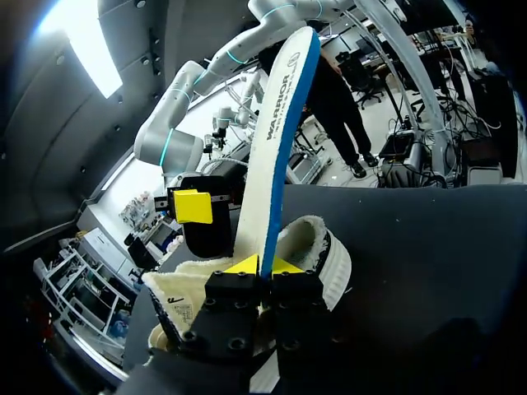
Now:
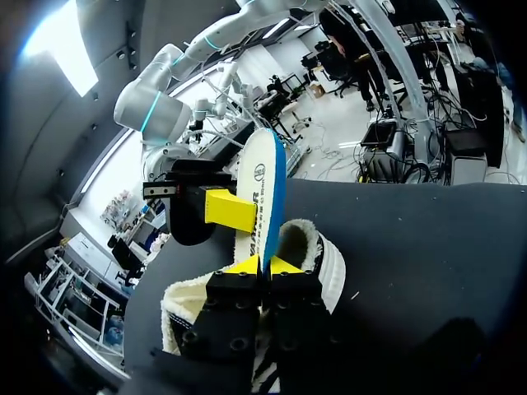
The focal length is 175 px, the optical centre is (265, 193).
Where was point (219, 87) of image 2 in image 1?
[242, 97]
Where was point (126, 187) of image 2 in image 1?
[147, 188]
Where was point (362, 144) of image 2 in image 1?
[380, 156]
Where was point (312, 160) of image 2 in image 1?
[333, 171]
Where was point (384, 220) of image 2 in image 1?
[382, 221]
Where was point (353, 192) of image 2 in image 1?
[357, 196]
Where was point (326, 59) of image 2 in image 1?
[347, 70]
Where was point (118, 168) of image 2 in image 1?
[140, 169]
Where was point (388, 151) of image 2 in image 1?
[405, 162]
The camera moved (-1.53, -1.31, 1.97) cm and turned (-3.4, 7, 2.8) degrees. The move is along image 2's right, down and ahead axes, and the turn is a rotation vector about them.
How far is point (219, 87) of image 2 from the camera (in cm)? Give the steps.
In image 1: (242, 97)
Lens distortion: too large to triangulate
Depth ≈ 117.7 cm
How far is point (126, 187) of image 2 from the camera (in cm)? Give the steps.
In image 1: (147, 188)
Lens distortion: too large to triangulate
Depth ≈ 358.9 cm
